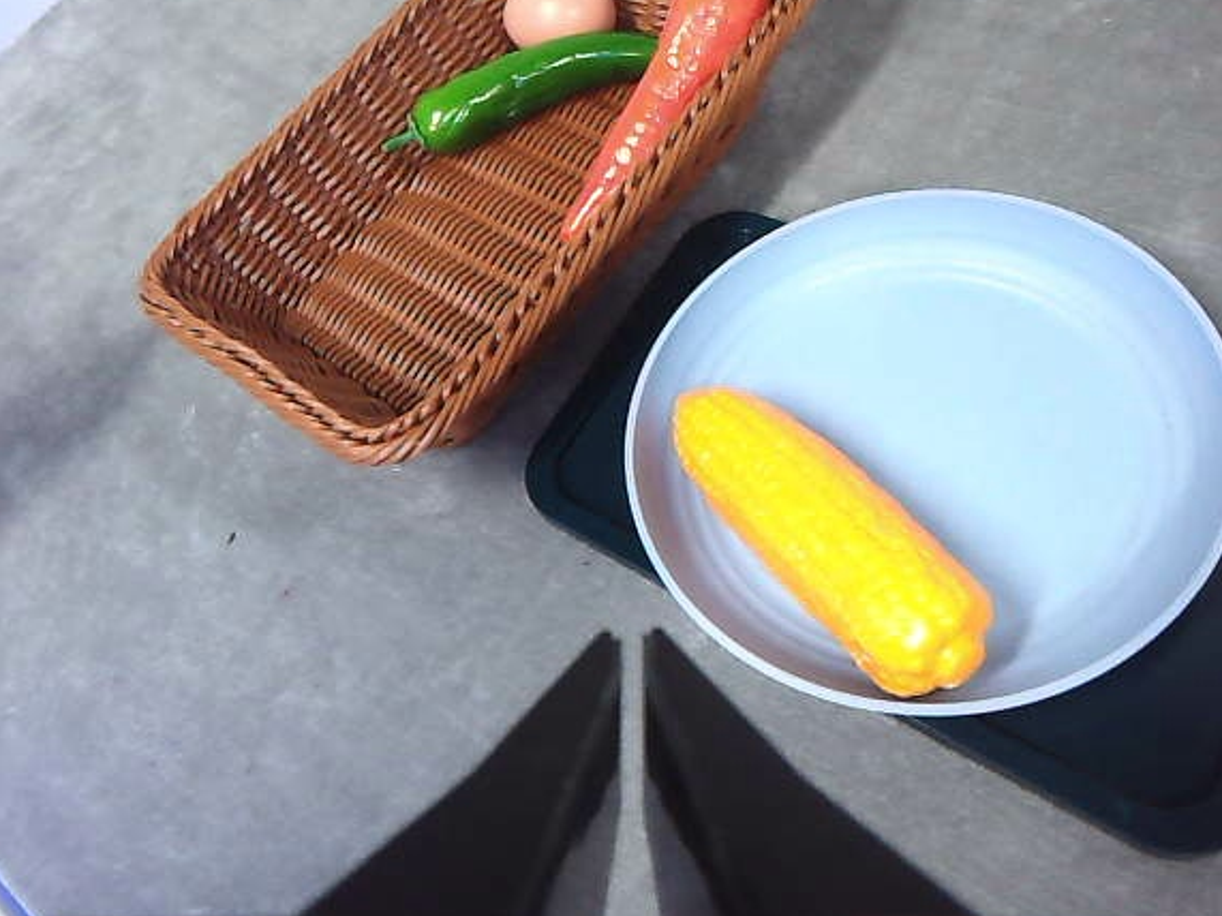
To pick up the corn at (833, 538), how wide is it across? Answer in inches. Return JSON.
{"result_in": 1.7}

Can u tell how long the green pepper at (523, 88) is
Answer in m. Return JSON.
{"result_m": 0.141}

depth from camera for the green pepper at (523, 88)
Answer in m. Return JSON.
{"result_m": 0.472}

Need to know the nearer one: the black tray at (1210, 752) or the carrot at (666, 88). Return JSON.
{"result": "black tray"}

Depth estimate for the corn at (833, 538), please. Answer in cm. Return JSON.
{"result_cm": 29.6}

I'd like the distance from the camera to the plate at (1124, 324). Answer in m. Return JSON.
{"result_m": 0.336}

